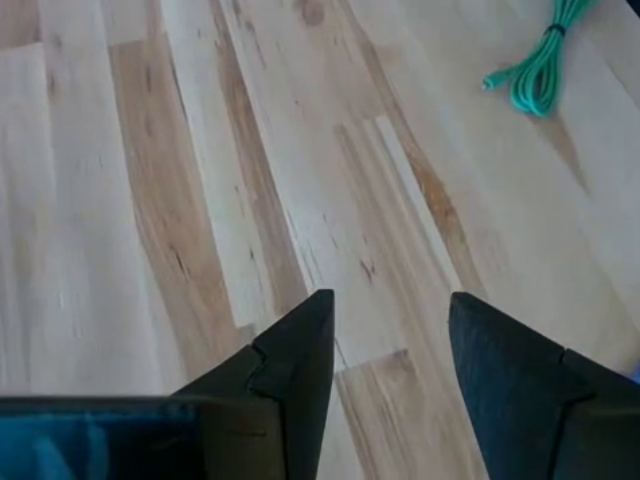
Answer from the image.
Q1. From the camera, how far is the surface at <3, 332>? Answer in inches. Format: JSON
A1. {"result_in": 10.2}

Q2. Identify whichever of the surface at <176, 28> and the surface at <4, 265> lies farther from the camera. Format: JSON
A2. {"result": "surface at <176, 28>"}

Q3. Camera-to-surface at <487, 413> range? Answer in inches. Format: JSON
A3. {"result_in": 3.2}

